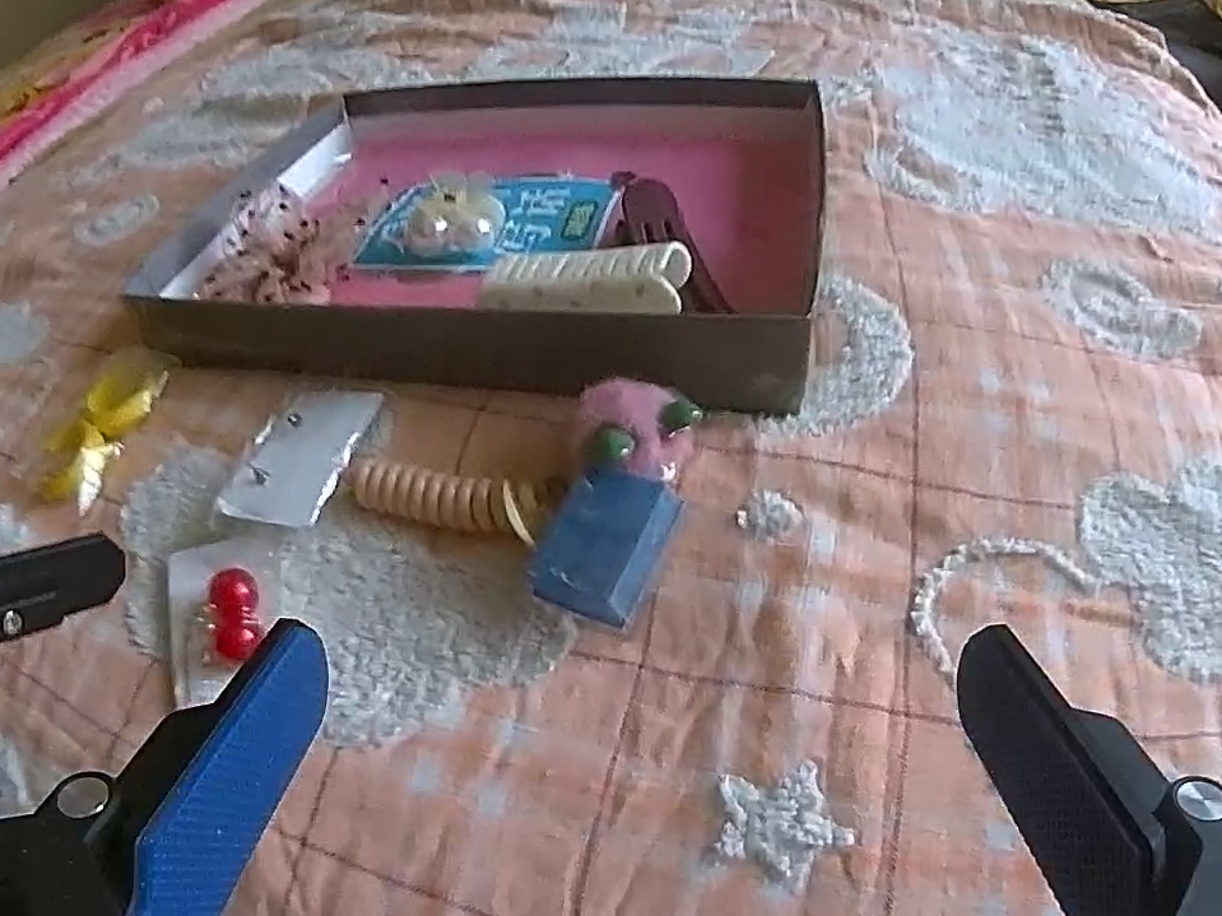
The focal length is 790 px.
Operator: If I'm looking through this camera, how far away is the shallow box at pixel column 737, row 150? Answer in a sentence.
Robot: Along the camera's viewing axis, the shallow box at pixel column 737, row 150 is 41.2 centimeters out.
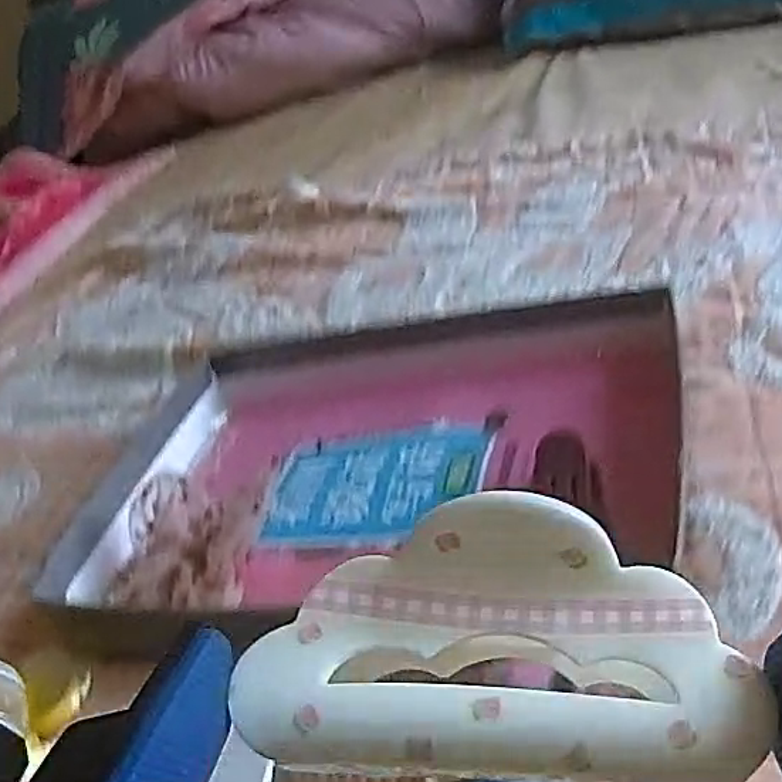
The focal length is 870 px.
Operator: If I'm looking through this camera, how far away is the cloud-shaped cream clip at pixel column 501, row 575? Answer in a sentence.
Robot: Along the camera's viewing axis, the cloud-shaped cream clip at pixel column 501, row 575 is 11.7 centimeters out.
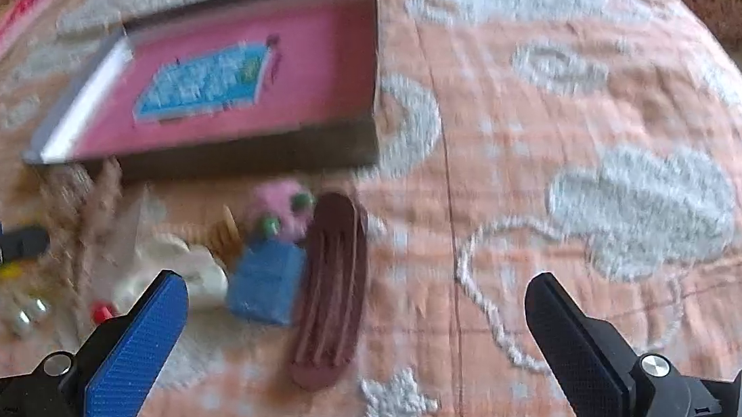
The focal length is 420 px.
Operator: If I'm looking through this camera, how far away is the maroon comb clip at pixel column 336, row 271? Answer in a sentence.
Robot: Along the camera's viewing axis, the maroon comb clip at pixel column 336, row 271 is 20.8 centimeters out.
